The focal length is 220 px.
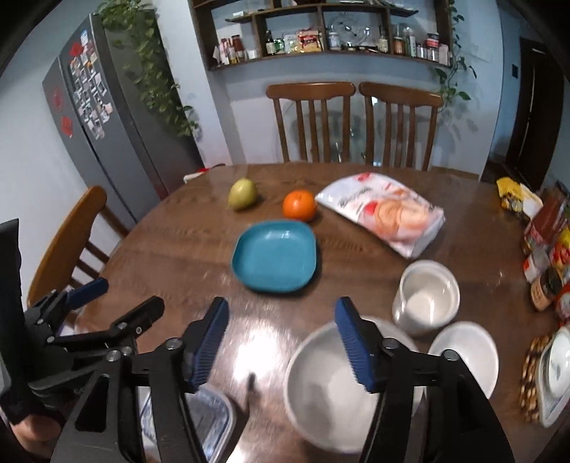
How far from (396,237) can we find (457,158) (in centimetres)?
132.5

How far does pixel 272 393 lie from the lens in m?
0.22

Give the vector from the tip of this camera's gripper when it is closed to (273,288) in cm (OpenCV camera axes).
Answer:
(-1.4, 2.4, 16.7)

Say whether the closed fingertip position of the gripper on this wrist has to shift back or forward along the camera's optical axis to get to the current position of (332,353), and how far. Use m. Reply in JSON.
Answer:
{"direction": "forward", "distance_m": 0.097}

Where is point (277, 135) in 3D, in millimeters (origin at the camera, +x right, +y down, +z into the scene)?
(-35, -701, 1295)

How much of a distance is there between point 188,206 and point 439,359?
0.55 metres

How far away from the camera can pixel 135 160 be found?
3.000 feet

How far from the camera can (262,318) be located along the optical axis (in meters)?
0.29

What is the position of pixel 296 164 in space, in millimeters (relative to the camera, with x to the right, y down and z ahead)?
(35, -208, 548)

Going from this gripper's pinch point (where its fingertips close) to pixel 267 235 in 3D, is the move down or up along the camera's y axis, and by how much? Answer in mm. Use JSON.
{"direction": "up", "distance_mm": 50}

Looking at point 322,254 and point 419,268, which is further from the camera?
point 322,254

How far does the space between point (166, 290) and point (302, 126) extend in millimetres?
1009

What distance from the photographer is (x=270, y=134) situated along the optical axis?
4.272 ft

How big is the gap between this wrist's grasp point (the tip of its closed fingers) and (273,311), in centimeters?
17.6

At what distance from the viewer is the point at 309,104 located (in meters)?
0.93

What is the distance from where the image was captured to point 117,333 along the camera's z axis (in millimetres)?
95

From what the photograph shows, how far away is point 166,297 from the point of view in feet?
1.10

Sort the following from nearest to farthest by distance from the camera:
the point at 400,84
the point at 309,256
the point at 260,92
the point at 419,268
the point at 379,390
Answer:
the point at 379,390
the point at 419,268
the point at 309,256
the point at 400,84
the point at 260,92

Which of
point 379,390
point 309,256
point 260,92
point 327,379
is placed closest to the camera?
point 379,390

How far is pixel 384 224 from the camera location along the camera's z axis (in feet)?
1.03

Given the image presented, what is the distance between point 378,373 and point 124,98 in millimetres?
1285

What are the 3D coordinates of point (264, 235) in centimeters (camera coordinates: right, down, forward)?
(-3.2, -1.4, 38.0)

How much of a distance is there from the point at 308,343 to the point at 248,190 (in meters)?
0.31

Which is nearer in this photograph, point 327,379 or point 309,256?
point 327,379

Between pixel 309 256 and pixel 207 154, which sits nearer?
pixel 309 256

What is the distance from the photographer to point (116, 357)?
0.198ft

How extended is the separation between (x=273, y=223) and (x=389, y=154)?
957mm
